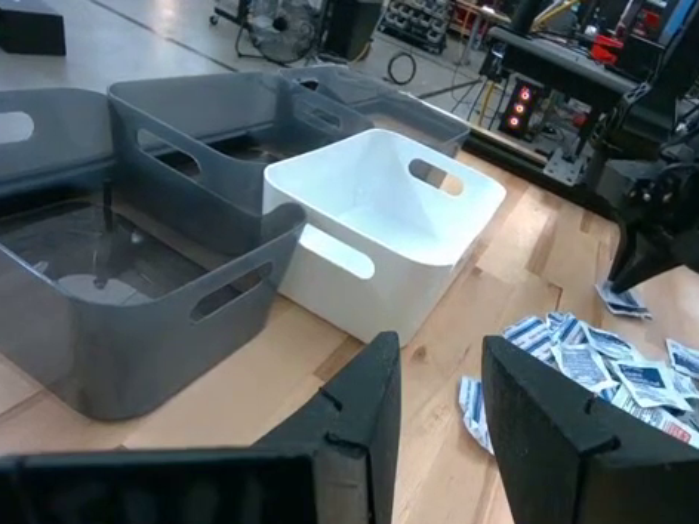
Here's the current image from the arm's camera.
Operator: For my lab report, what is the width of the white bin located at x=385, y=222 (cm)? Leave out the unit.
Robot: 14.1
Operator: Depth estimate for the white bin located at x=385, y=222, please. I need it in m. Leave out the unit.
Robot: 0.479
